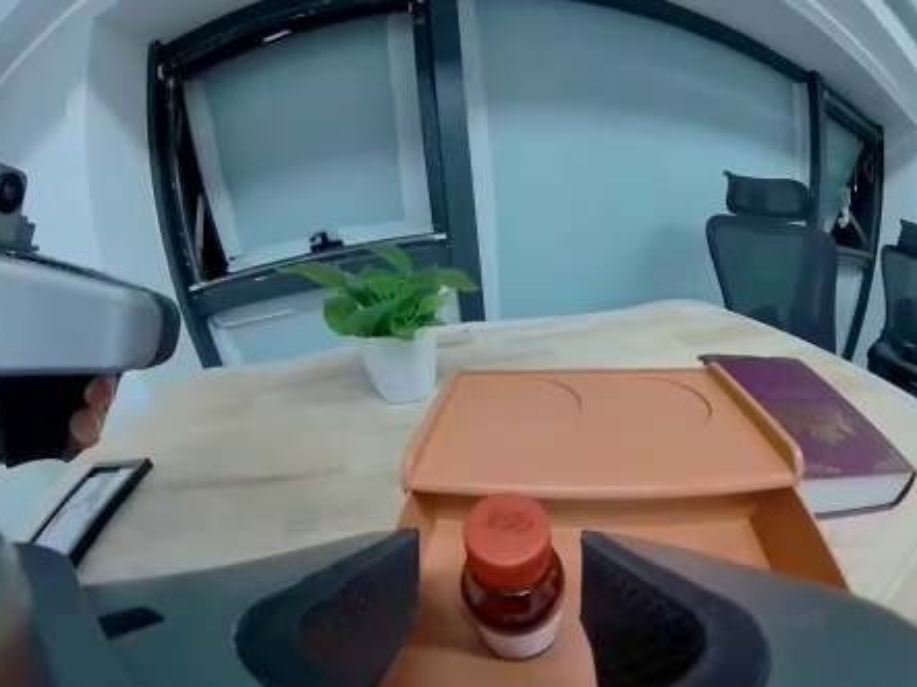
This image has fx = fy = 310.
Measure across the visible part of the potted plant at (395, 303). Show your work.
Physical size ≈ 13.3 cm
Endpoints: (353, 335), (443, 268)
Size in pixels = √((443 - 353)² + (335 - 268)²) = 112 px
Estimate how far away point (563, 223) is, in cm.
96.3
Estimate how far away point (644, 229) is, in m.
1.01
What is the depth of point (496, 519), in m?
0.10
